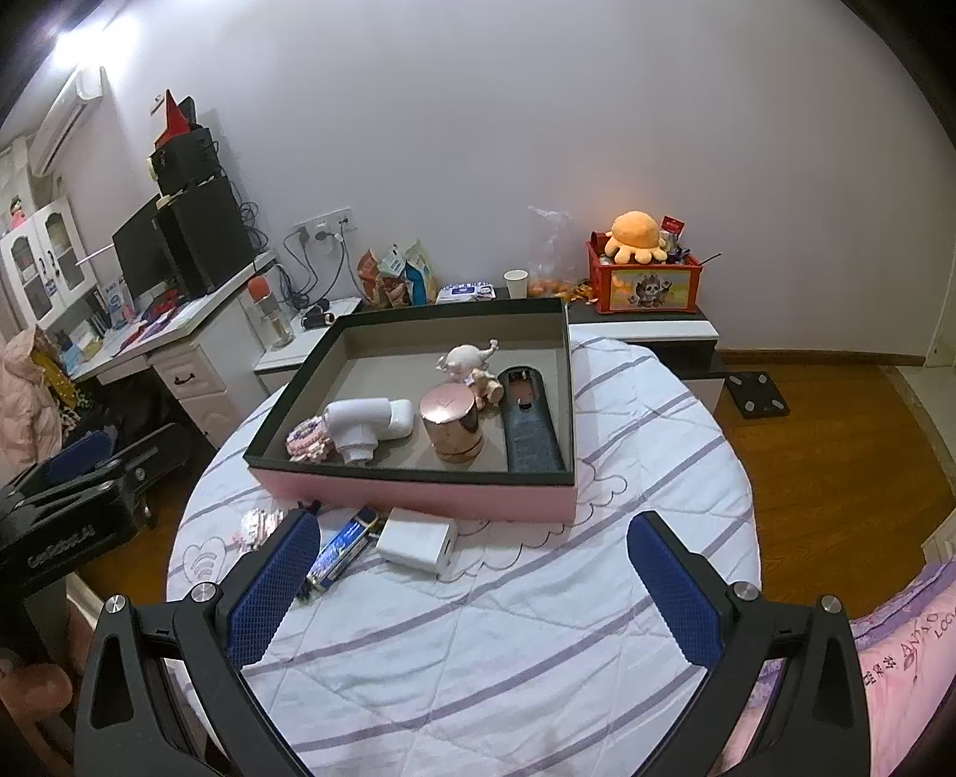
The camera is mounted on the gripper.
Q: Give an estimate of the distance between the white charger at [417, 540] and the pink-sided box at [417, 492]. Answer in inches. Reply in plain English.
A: roughly 1.4 inches
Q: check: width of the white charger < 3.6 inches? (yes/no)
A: Yes.
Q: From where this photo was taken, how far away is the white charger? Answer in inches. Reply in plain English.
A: About 9.9 inches.
